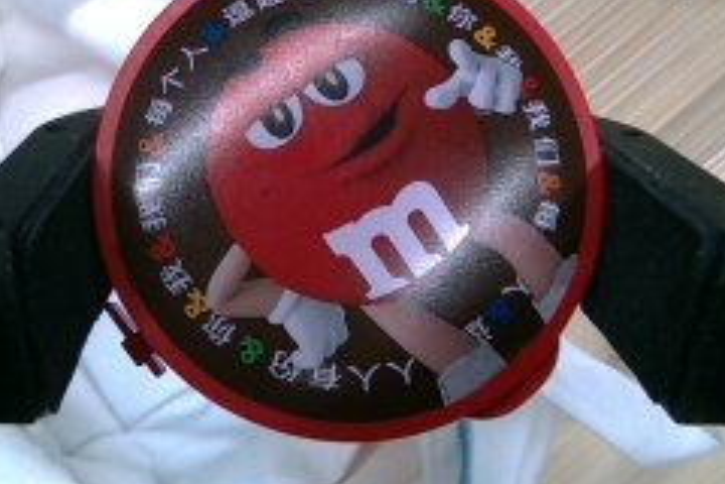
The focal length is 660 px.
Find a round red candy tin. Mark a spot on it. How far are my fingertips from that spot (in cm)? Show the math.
Where the fingertips would meet: pixel (351, 166), depth ≈ 11.2 cm
Round red candy tin: pixel (348, 201), depth ≈ 8.4 cm
Ahead = object depth − fingertip depth = 8.4 − 11.2 = -2.8 cm
Right of the fingertips ≈ -0.3 cm
Down from the fingertips ≈ 0.4 cm
Total distance = √(ahead² + right² + down²) = √((-2.8)² + (-0.3)² + 0.4²) = 2.8 cm
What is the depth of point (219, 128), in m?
0.085
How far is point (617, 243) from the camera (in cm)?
8.7
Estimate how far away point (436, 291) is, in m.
0.083
